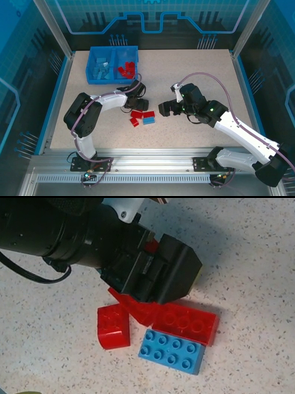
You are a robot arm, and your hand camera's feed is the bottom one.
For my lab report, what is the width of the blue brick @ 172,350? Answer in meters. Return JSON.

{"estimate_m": 0.030}

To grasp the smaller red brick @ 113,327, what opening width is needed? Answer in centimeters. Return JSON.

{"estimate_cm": 3.5}

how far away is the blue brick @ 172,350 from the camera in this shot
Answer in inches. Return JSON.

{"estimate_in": 11.8}

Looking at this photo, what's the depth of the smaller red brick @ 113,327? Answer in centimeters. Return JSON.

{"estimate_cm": 33.0}

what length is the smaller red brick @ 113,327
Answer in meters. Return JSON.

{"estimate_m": 0.050}

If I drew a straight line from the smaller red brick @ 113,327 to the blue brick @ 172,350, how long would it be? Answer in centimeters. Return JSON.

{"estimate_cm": 7.7}

